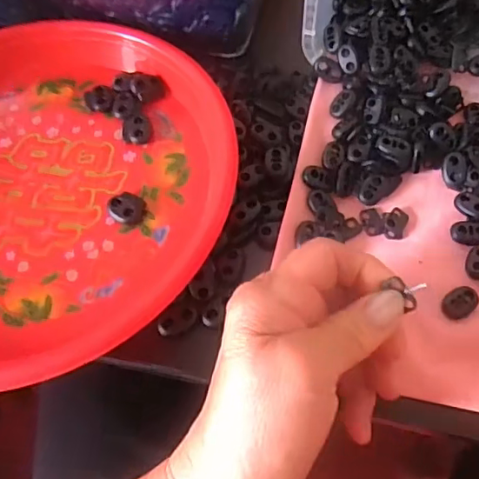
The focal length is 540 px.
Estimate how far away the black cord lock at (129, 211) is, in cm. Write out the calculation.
Edge pixels: (107, 209), (147, 209)
Actual size ≈ 2.3 cm
Size in pixels = 147 − 107 = 40 px
Distance = focal length × actual size / size in pixels = 540 × 2.3 / 40 = 31.1 cm
